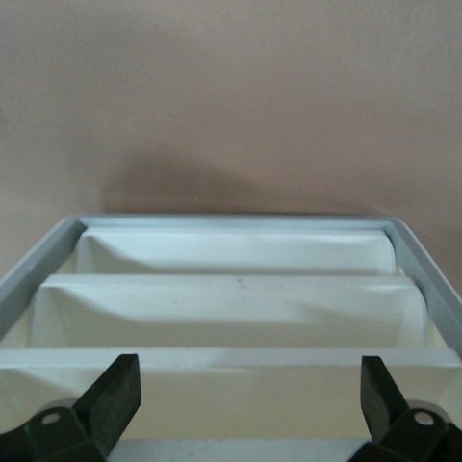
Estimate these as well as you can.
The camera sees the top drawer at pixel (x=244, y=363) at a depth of 19 cm.
